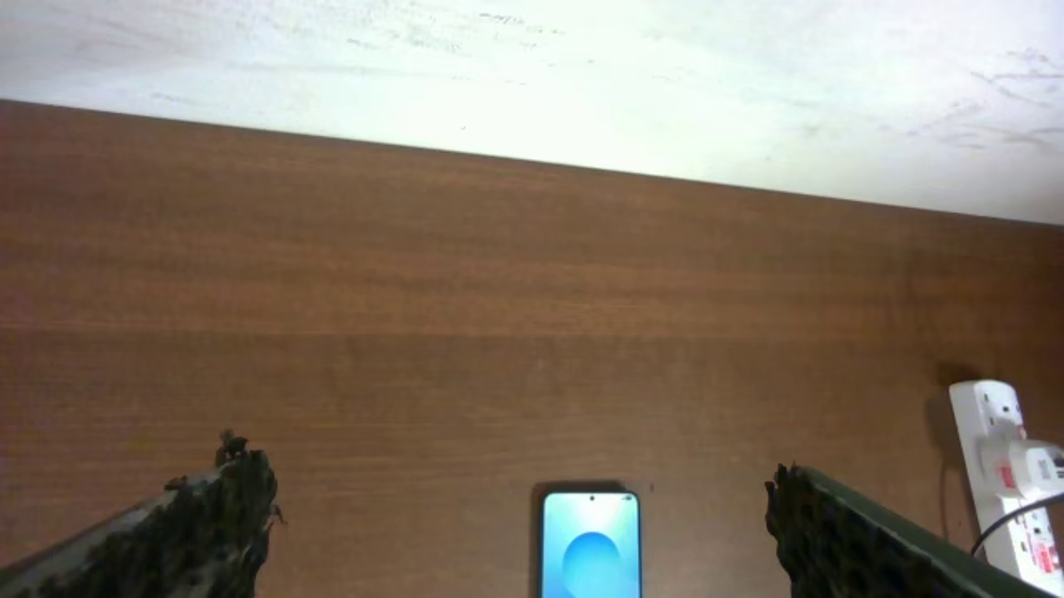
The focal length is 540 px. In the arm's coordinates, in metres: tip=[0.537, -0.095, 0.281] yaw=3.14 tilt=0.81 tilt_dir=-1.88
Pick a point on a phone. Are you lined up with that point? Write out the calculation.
Phone: pixel (589, 534)
Where the gripper would land if lowered straight down: (398, 477)
Gap right in the picture ≈ 0.134 m
Gap up in the picture ≈ -0.038 m
Picture right, in the arm's axes = (cos(yaw), sin(yaw)) = (cos(3.14), sin(3.14)) = (-1.000, 0.002)
Picture up, in the arm's axes = (-sin(yaw), cos(yaw)) = (-0.002, -1.000)
Move = gap right · picture right + gap up · picture up = 0.134 · (-1.000, 0.002) + (-0.038) · (-0.002, -1.000) = (-0.134, 0.038) m
Target = tip + move = (0.537, -0.095) + (-0.134, 0.038) = (0.403, -0.057) m
Length of the move = √((-0.134)² + 0.038²) = 0.139 m
Lined up (within 0.02 m)? 0.139 ≥ 0.02, so no
